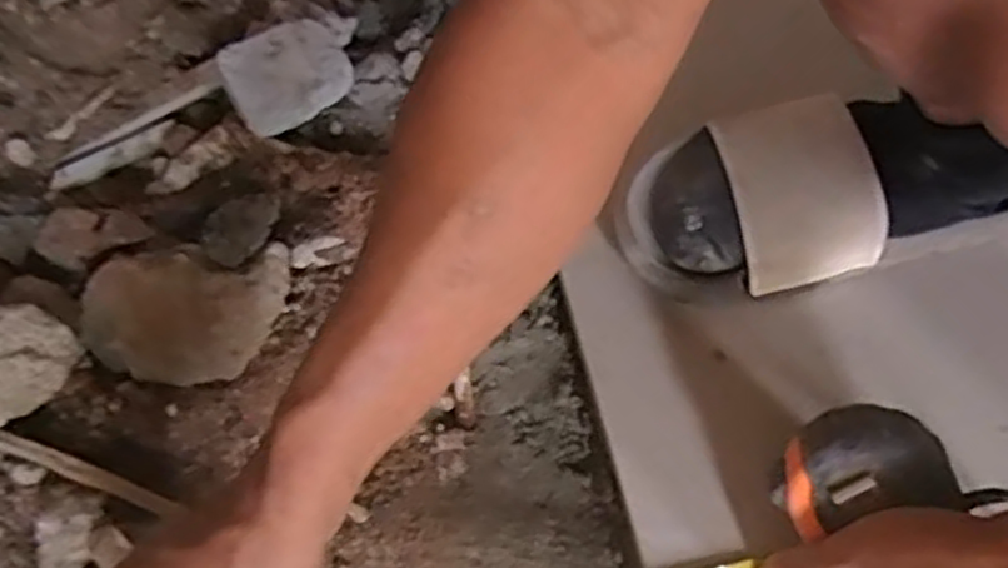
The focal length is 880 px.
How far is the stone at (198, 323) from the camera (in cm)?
48.8
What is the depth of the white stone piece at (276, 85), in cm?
56.0
